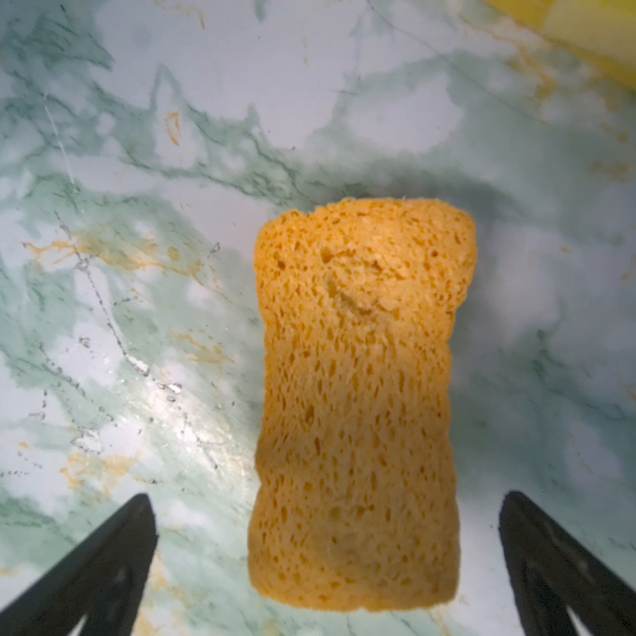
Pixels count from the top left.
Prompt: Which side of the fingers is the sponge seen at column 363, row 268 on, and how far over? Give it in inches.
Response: 0.5 inches to the right

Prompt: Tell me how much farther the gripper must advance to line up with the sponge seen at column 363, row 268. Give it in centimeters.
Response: about 3.3 centimeters

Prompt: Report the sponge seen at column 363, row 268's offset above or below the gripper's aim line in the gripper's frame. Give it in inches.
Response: 2.1 inches up

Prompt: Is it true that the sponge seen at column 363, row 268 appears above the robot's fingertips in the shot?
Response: yes

